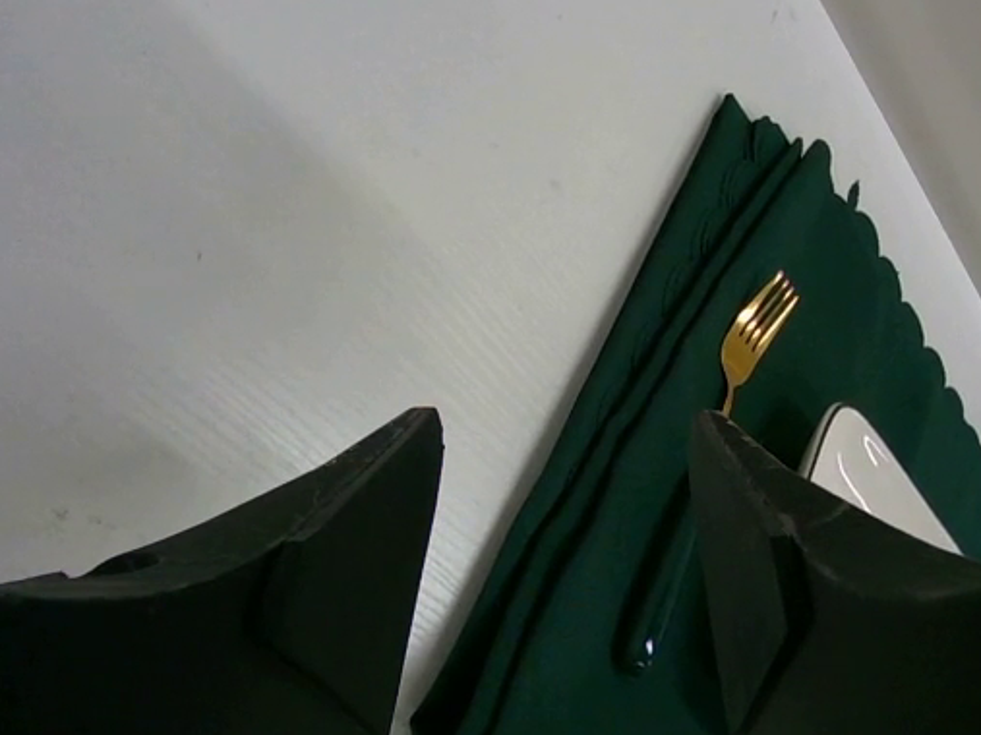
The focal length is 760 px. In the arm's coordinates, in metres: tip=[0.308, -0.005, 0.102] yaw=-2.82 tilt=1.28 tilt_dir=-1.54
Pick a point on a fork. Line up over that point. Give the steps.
Fork: at (757, 323)
Spot straight below the gripper: (355, 467)
Error right in the image ≈ 0.188 m
Error up in the image ≈ 0.081 m
Image right, in the arm's axes = (cos(yaw), sin(yaw)) = (cos(-2.82), sin(-2.82)) = (-0.949, -0.316)
Image up, in the arm's axes = (-sin(yaw), cos(yaw)) = (0.316, -0.949)
Move = error right × image right + error up × image up = 0.188 × (-0.949, -0.316) + 0.081 × (0.316, -0.949) = (-0.153, -0.136) m
New position = tip + move = (0.308, -0.005) + (-0.153, -0.136) = (0.155, -0.141) m
Distance to move = √((-0.153)² + (-0.136)²) = 0.205 m
Lined up before the move (within 0.02 m)? 0.205 ≥ 0.02, so no
